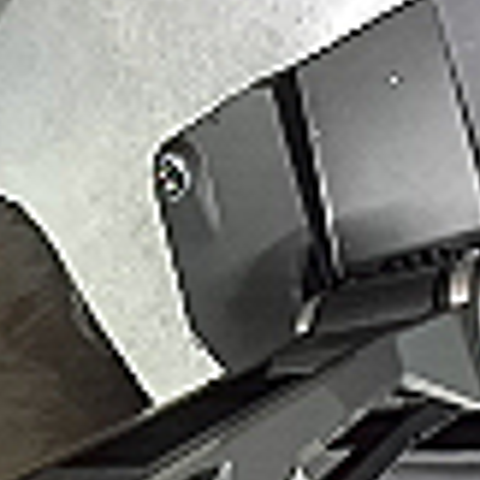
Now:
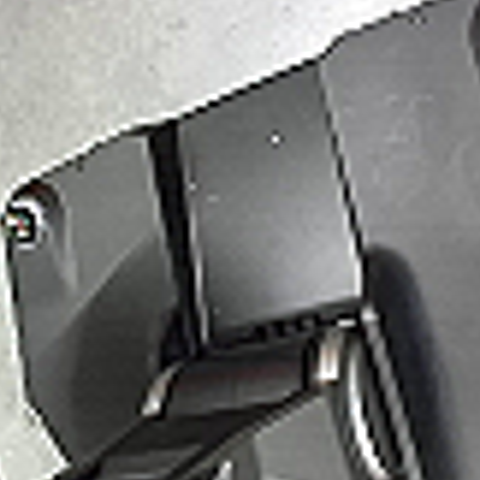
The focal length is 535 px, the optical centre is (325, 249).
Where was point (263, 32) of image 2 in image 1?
out of view
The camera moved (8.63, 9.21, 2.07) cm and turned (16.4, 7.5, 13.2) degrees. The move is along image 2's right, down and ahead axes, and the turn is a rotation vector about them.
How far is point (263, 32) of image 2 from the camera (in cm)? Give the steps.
Match in image 1: out of view, so can't triangulate
Depth: about 76.9 cm
